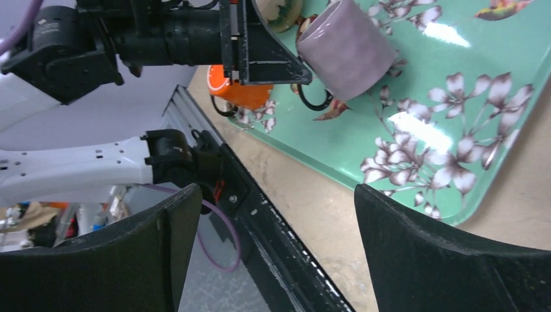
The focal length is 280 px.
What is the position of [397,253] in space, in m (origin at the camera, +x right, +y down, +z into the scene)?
(0.040, 0.031, 0.095)

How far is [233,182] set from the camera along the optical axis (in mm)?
521

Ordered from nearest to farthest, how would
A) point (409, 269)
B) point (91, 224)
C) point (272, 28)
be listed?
point (409, 269)
point (272, 28)
point (91, 224)

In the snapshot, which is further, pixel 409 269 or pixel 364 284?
pixel 364 284

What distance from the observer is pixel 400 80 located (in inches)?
13.82

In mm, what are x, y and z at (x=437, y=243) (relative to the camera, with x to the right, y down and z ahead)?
(41, 21, 72)

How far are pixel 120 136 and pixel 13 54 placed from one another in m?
0.50

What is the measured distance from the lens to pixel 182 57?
0.30 m

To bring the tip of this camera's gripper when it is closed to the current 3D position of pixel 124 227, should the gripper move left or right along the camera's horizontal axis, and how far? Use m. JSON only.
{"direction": "left", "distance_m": 0.048}

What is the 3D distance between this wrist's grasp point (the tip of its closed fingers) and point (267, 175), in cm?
33.5

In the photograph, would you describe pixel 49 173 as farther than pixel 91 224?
No

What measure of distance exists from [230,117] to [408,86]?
328 millimetres

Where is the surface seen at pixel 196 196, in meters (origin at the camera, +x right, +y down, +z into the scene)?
(-0.042, 0.018, 0.140)

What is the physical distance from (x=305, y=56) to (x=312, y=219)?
0.736ft

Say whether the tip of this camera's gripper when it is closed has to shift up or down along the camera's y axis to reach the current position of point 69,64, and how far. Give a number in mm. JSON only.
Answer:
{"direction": "up", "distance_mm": 103}

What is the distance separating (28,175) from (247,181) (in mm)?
306

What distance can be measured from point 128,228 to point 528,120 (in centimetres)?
34.5

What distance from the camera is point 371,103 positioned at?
1.222ft

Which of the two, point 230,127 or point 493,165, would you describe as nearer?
point 493,165

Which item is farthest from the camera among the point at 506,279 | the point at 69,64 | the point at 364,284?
the point at 364,284

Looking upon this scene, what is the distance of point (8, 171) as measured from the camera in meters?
0.35

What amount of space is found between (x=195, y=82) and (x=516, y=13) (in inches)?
23.45

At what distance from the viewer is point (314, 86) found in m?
0.44

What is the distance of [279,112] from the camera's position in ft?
1.57

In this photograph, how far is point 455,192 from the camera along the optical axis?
29.7 centimetres

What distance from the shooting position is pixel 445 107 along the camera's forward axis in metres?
0.31

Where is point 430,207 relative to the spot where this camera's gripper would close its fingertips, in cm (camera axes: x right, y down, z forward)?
(16.7, 3.7, 16.1)
